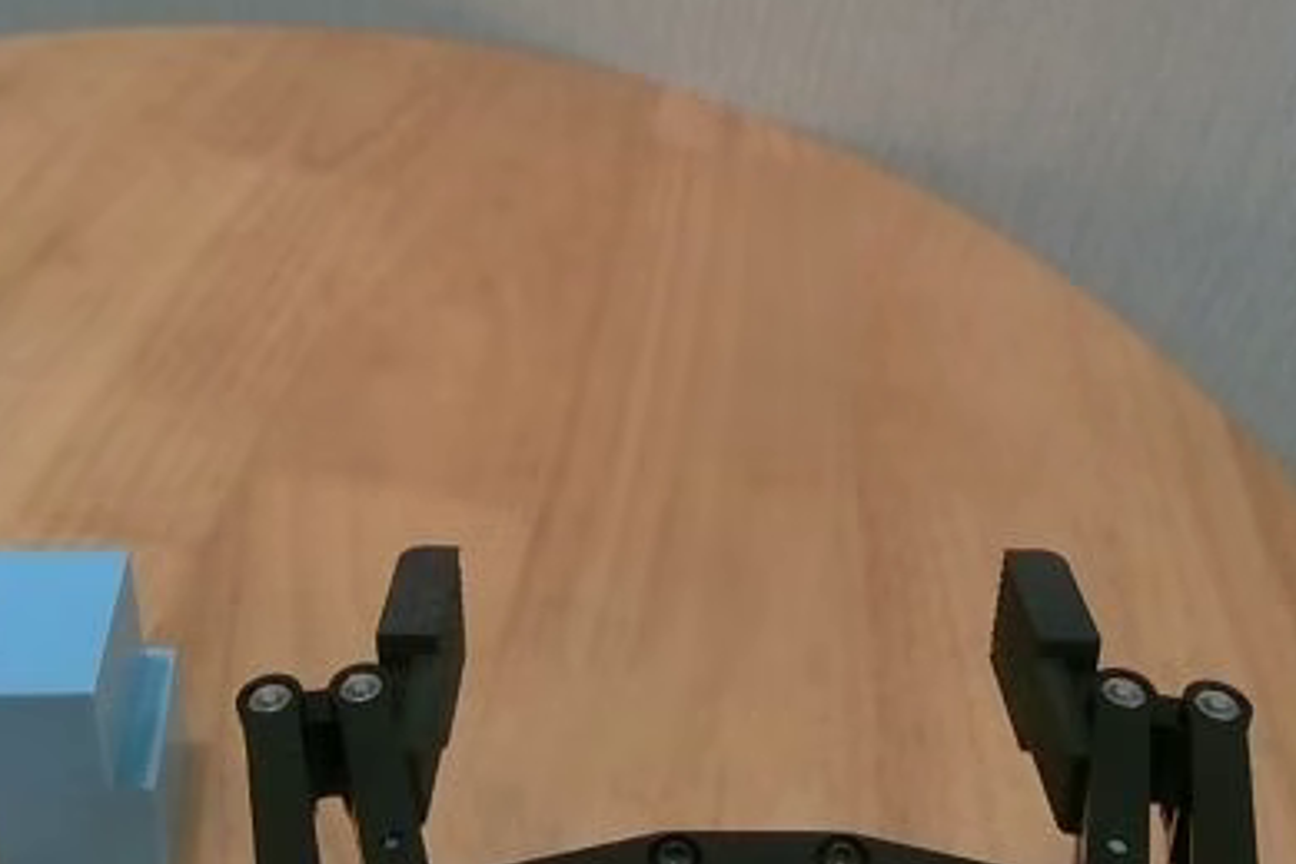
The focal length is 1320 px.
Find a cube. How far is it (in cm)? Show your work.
Pixel: (21, 672)
Opposite edges: (19, 553), (19, 799)
Apparent span = 799 - 553 = 246 px
True span: about 4.1 cm
Distance from the camera = focal length * true span / apparent span = 1320 * 4.1 / 246 = 22.0 cm
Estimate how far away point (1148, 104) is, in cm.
45.9
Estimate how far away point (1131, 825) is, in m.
0.126
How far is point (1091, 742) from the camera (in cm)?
13.9
